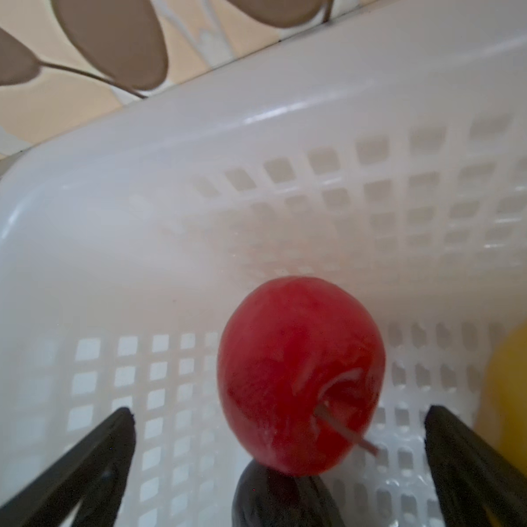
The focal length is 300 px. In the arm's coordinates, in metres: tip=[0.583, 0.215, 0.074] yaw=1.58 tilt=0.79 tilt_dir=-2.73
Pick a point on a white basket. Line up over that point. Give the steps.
White basket: pixel (443, 154)
Where the gripper would land: (277, 425)
Gap right in the image ≈ 0.050 m
Gap up in the image ≈ 0.061 m
Image right, in the arm's axes = (cos(yaw), sin(yaw)) = (cos(1.58), sin(1.58)) = (-0.009, 1.000)
Image up, in the arm's axes = (-sin(yaw), cos(yaw)) = (-1.000, -0.009)
Move = gap right * image right + gap up * image up = 0.050 * (-0.009, 1.000) + 0.061 * (-1.000, -0.009) = (-0.061, 0.049) m
Goal = tip + move = (0.583, 0.215) + (-0.061, 0.049) = (0.522, 0.264) m
Distance to move = sqrt((-0.061)^2 + 0.049^2) = 0.078 m
Lined up to begin with (within 0.02 m)? 0.078 >= 0.02, so no
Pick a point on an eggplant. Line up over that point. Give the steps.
Eggplant: pixel (276, 500)
Where the gripper would land: (277, 425)
Gap right in the image ≈ -0.008 m
Gap up in the image ≈ -0.029 m
Image right, in the arm's axes = (cos(yaw), sin(yaw)) = (cos(1.58), sin(1.58)) = (-0.009, 1.000)
Image up, in the arm's axes = (-sin(yaw), cos(yaw)) = (-1.000, -0.009)
Move = gap right * image right + gap up * image up = -0.008 * (-0.009, 1.000) + (-0.029) * (-1.000, -0.009) = (0.029, -0.008) m
Goal = tip + move = (0.583, 0.215) + (0.029, -0.008) = (0.612, 0.207) m
Distance to move = sqrt(0.029^2 + (-0.008)^2) = 0.030 m
Lined up to begin with (within 0.02 m)? 0.030 >= 0.02, so no
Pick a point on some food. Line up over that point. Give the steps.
Food: pixel (300, 357)
Where the gripper would land: (277, 425)
Gap right in the image ≈ 0.009 m
Gap up in the image ≈ 0.020 m
Image right, in the arm's axes = (cos(yaw), sin(yaw)) = (cos(1.58), sin(1.58)) = (-0.009, 1.000)
Image up, in the arm's axes = (-sin(yaw), cos(yaw)) = (-1.000, -0.009)
Move = gap right * image right + gap up * image up = 0.009 * (-0.009, 1.000) + 0.020 * (-1.000, -0.009) = (-0.020, 0.009) m
Goal = tip + move = (0.583, 0.215) + (-0.020, 0.009) = (0.563, 0.224) m
Distance to move = sqrt((-0.020)^2 + 0.009^2) = 0.022 m
Lined up to begin with (within 0.02 m)? 0.022 >= 0.02, so no
